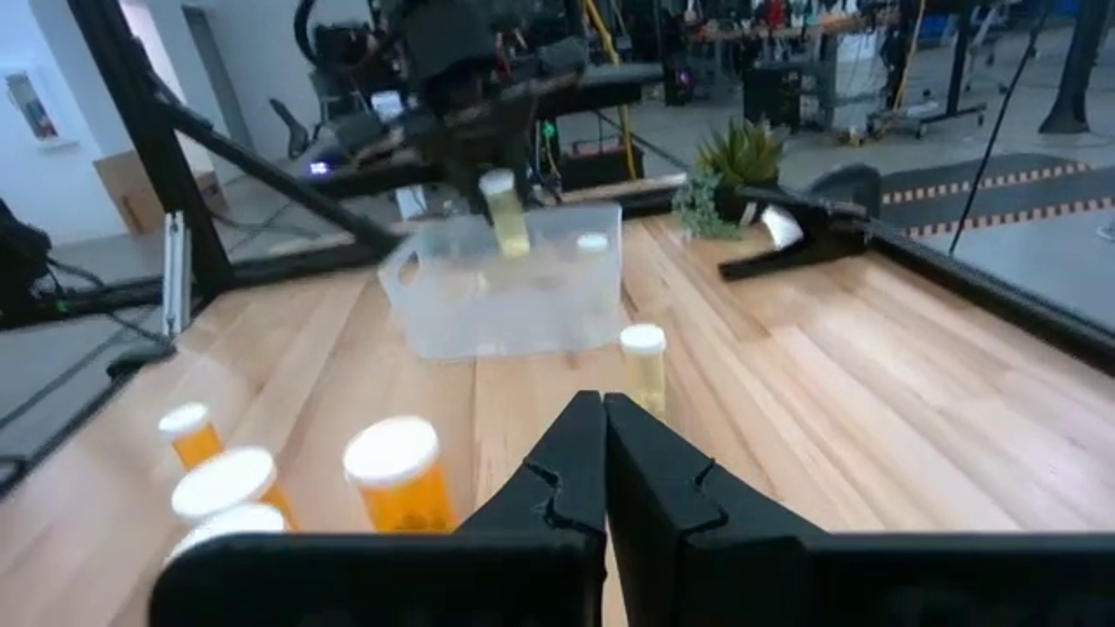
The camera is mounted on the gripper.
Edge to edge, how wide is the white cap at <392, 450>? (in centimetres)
4.4 centimetres

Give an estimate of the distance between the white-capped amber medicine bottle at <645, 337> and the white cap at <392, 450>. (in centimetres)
16.0 centimetres

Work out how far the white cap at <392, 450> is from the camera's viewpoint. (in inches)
10.6 inches

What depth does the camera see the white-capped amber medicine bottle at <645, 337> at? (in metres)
0.343 metres

